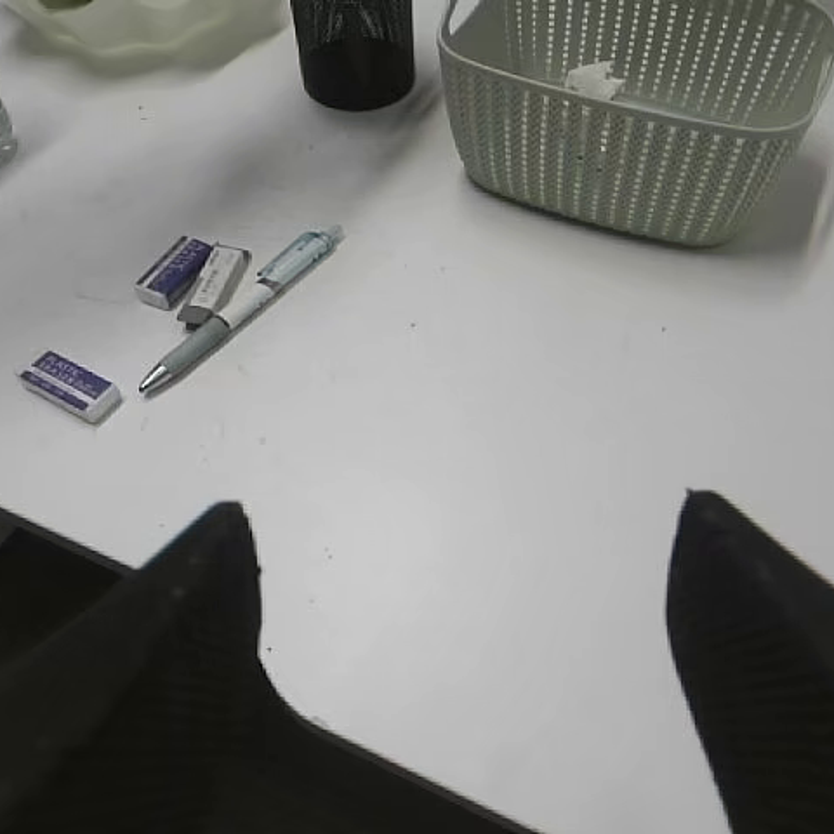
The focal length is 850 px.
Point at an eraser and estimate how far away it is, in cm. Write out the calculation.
Location: (72, 388)
Edges: (32, 364), (114, 411)
Apparent span = √((114 - 32)² + (411 - 364)²) = 95 px
Physical span ≈ 4.6 cm
Depth = focal length · physical span / apparent span = 850 · 4.6 / 95 = 41.2 cm
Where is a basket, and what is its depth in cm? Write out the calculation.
Location: (640, 141)
Edges: (450, 124), (810, 124)
Apparent span = 810 - 450 = 360 px
Physical span ≈ 18.9 cm
Depth = focal length · physical span / apparent span = 850 · 18.9 / 360 = 44.6 cm
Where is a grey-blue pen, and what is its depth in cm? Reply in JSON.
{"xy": [240, 311], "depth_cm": 44.2}
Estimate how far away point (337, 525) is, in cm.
37.3
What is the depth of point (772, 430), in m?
0.408
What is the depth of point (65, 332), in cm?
44.0
